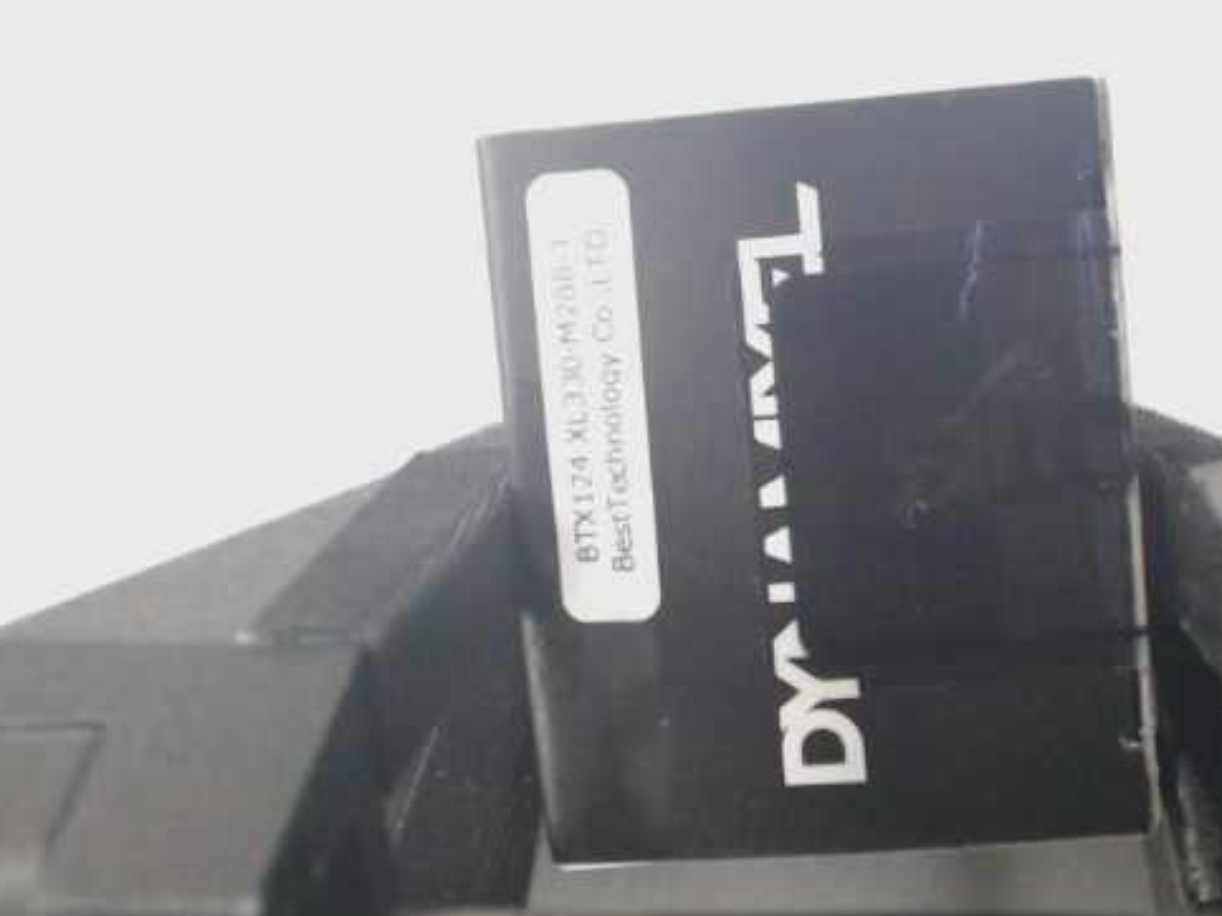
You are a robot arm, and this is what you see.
Q1. Measured side to side, is the box at [810, 345] larger than 0.03 metres? (Y/N)
A1. Y.

